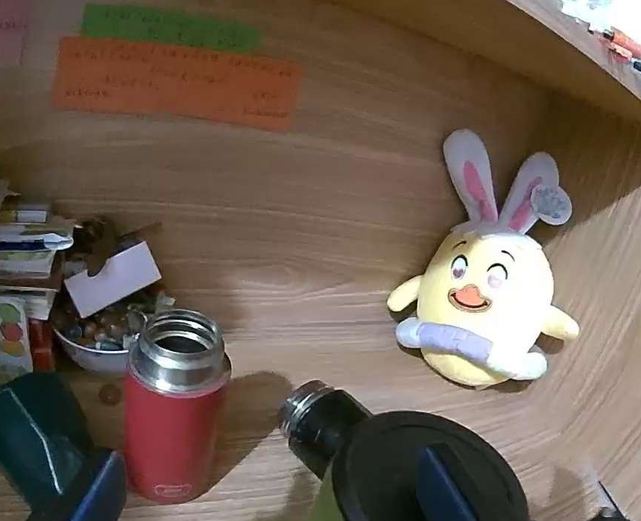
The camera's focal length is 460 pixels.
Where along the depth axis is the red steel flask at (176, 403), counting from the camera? Its depth is about 22.5 centimeters.
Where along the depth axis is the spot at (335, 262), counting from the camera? Its depth is about 51.6 centimeters.
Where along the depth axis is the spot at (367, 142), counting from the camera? Its depth is about 45.9 centimeters.
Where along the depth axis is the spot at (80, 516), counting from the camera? Its depth is about 7.3 centimeters.
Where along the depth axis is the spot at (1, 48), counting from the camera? Its depth is about 27.2 centimeters.
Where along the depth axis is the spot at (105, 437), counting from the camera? Its depth is about 30.0 centimeters.
